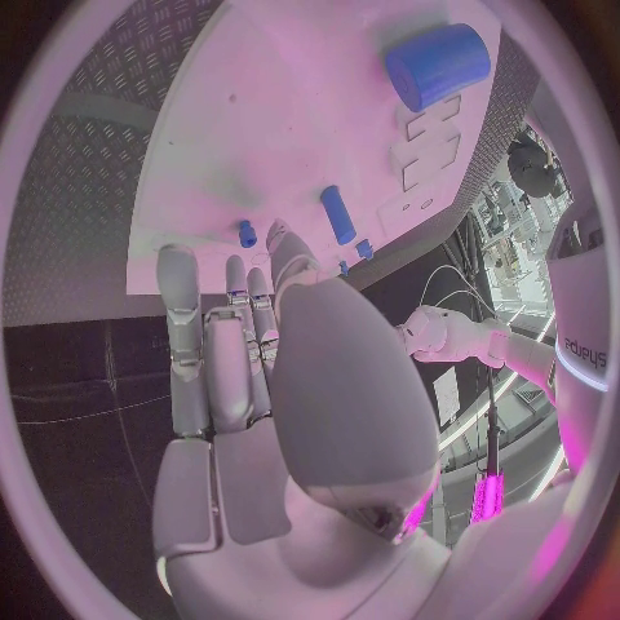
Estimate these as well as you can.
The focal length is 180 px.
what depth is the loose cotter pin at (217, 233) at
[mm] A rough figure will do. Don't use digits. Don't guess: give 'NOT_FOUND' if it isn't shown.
NOT_FOUND

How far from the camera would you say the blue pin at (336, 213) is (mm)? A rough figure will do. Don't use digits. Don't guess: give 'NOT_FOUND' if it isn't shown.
one hundred twenty-nine millimetres

